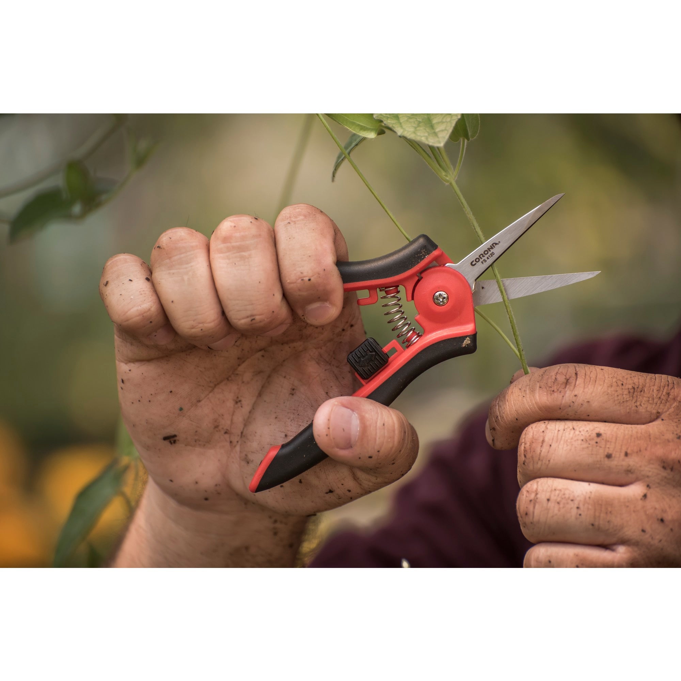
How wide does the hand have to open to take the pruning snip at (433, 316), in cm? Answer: 5.2 centimeters
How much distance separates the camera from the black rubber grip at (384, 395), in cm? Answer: 28.0 centimeters
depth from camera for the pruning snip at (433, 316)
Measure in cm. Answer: 28.0 centimeters
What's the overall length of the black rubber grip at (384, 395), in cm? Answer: 10.6 centimeters
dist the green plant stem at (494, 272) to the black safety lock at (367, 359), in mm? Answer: 61 millimeters
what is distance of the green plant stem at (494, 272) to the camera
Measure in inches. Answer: 11.1 inches
